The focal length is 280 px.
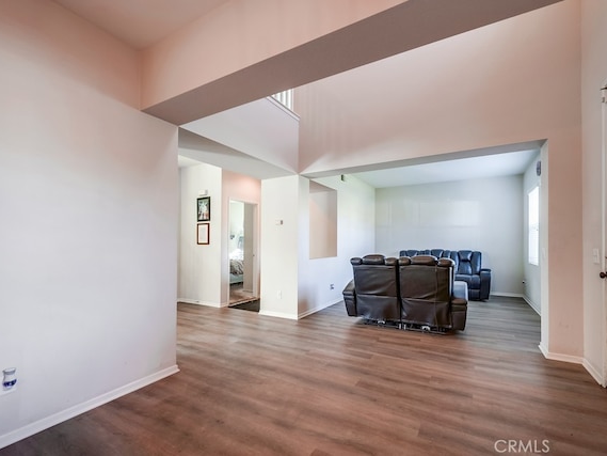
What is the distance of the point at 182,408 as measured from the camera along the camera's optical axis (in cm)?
215

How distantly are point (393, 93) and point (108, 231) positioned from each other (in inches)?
147

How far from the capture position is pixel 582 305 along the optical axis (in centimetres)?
270

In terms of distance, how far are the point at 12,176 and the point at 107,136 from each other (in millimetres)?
669

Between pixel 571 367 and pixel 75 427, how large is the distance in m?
4.19

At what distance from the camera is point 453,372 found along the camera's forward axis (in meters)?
2.62

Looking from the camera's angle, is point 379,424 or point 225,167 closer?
point 379,424

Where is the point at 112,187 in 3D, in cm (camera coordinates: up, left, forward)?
(32, 152, 235)

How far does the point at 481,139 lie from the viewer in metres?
3.17

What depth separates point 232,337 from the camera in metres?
3.73

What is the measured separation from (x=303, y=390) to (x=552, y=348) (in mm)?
2665

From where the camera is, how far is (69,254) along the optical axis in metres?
2.11

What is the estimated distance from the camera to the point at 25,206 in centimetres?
192

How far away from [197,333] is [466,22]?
421cm

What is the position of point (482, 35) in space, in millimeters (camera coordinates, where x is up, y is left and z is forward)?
(2347, -2200, 3342)

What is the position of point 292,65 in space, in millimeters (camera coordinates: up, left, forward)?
(1036, 62, 1813)

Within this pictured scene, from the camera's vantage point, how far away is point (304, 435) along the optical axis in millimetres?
1806

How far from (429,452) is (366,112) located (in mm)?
3886

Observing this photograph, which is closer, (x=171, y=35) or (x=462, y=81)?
(x=171, y=35)

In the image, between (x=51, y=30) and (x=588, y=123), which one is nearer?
(x=51, y=30)

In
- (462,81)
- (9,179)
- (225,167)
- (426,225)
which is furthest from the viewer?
(426,225)

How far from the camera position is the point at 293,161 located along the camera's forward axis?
15.2ft

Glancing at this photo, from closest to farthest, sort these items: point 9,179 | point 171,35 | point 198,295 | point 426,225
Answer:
point 9,179, point 171,35, point 198,295, point 426,225
